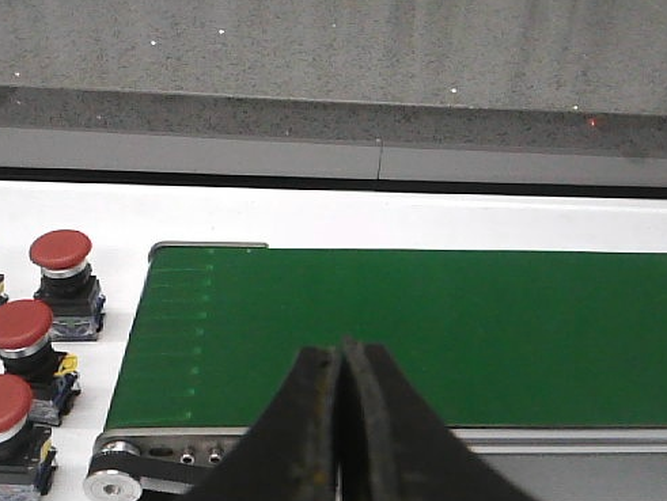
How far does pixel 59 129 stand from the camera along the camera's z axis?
23.64 inches

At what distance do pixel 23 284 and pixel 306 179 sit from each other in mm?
265

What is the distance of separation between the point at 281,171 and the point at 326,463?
572 mm

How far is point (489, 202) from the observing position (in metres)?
0.645

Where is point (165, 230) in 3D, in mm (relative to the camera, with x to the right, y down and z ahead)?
(-146, -18, 579)

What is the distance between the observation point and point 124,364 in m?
0.373

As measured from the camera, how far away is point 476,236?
600mm

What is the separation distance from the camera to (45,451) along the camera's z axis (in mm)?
370

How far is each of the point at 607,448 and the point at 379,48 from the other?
0.467 meters

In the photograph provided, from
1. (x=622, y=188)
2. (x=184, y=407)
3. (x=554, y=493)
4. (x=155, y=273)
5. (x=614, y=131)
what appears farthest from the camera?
(x=622, y=188)

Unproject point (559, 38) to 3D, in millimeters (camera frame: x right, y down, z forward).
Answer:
(254, -239, 748)

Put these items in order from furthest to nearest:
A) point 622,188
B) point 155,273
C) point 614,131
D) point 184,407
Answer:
point 622,188
point 614,131
point 155,273
point 184,407

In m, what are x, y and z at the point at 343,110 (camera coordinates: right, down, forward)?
(0.008, -0.125, 0.591)

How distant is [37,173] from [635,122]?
556mm

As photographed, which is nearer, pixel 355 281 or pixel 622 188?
pixel 355 281

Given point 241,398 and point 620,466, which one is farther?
point 620,466

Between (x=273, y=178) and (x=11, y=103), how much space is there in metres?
0.237

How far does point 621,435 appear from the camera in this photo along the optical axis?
1.172 ft

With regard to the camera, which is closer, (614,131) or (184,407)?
(184,407)

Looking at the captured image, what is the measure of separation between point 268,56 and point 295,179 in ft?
0.414

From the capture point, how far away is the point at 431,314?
416 mm

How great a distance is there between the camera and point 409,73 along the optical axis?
0.640 m

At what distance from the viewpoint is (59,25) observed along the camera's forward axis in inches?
26.88
